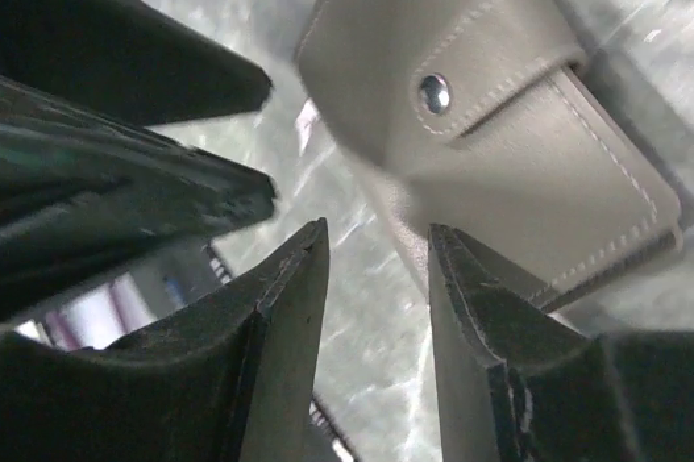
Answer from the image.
Q1. How far are the pincers' tips from the grey card holder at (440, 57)? Tell me briefly.
A1. Looks like 0.050 meters.

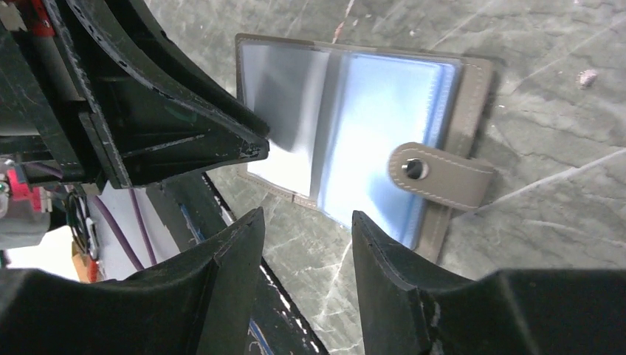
Q2. How far are the pincers' tips from the card holder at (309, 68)? Tell me briefly.
A2. Looks like 0.092 meters.

